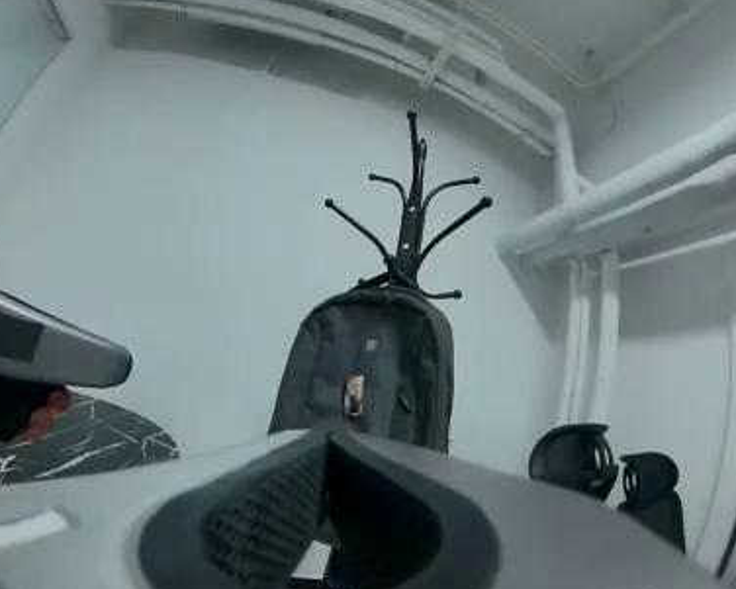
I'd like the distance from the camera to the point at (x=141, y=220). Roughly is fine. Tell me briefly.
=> Estimated at 4 ft.
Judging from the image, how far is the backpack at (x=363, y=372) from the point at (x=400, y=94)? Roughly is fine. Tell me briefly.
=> Looks like 6 ft.
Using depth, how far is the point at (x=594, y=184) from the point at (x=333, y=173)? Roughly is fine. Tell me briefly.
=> About 5 ft apart.
